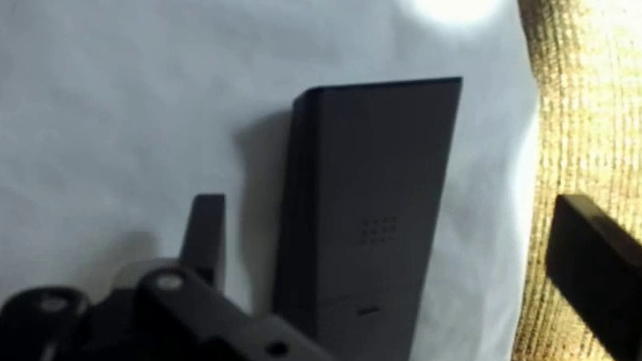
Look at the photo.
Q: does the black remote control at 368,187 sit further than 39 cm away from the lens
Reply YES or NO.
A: NO
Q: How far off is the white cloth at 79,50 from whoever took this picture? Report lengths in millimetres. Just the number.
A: 167
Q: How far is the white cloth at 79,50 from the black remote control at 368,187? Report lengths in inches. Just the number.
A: 3.3
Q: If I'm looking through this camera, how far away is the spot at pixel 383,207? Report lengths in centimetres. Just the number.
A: 18.5
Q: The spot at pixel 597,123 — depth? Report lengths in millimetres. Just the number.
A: 242
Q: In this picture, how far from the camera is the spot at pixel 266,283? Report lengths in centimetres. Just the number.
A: 18.7
